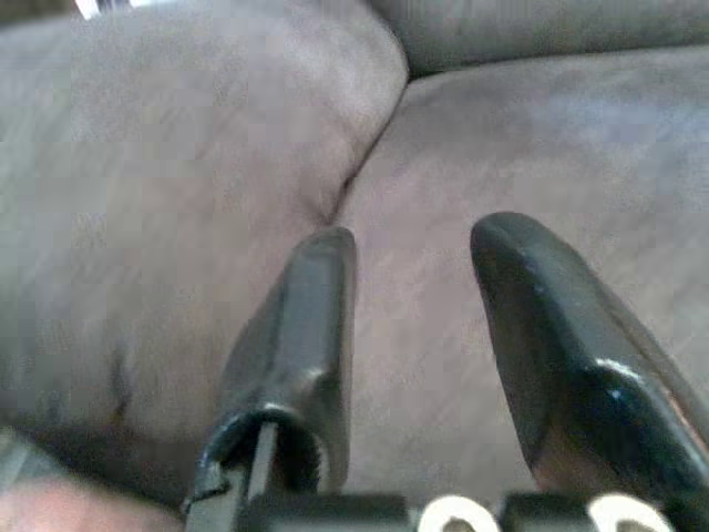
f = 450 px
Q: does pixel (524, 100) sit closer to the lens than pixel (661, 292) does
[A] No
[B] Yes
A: A
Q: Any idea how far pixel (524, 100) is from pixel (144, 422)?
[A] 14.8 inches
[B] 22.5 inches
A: A
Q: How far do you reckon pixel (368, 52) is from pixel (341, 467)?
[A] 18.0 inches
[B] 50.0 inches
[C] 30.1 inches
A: A
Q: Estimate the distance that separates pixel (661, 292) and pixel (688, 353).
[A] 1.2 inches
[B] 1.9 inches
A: A
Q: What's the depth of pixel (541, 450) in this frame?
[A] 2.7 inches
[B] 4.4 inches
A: A
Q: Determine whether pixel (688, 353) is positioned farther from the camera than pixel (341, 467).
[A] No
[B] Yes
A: B
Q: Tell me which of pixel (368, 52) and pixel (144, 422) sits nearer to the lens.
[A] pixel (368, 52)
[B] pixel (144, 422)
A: B
